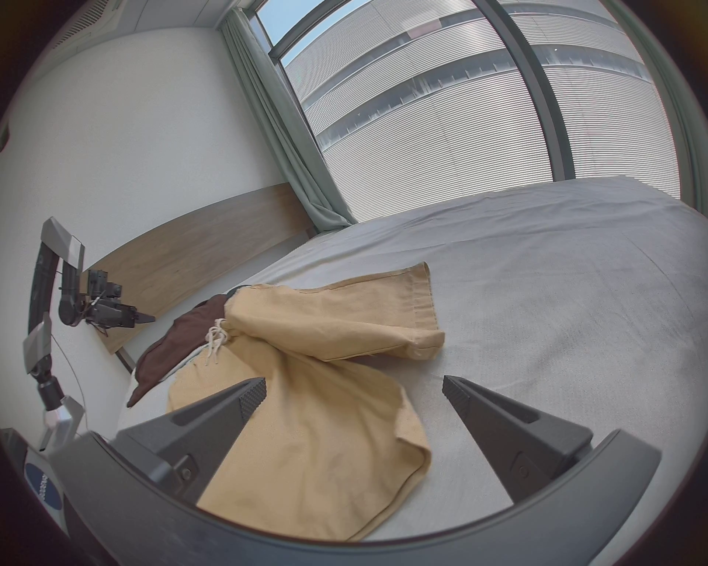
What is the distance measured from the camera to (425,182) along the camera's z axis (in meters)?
0.981

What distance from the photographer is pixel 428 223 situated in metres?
0.578

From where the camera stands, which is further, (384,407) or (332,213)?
(332,213)

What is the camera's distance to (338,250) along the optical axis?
27.28 inches

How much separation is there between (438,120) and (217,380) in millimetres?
1328

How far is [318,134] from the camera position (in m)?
1.087

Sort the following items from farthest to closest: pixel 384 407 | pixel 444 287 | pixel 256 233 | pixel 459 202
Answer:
pixel 256 233 → pixel 459 202 → pixel 444 287 → pixel 384 407

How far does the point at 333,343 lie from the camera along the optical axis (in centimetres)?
14.9

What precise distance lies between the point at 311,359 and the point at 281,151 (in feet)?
4.726

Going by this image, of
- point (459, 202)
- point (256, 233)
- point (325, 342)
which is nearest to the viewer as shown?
point (325, 342)

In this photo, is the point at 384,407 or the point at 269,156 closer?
the point at 384,407

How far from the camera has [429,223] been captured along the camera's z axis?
0.574m

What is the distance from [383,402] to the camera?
13.0cm

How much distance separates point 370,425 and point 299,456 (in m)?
0.063

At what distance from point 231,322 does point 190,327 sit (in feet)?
0.841

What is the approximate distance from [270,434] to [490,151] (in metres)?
1.282

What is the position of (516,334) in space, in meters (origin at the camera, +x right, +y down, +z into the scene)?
(0.140, 0.044, 0.131)

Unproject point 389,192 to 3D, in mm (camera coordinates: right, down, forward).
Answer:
(221, -562, 1100)

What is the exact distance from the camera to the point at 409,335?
123mm

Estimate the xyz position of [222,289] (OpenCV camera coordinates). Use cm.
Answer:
(-72.5, 3.3, 92.3)

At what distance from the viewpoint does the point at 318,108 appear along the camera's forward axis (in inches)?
39.13

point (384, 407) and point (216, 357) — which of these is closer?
point (384, 407)

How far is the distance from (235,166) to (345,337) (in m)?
1.441
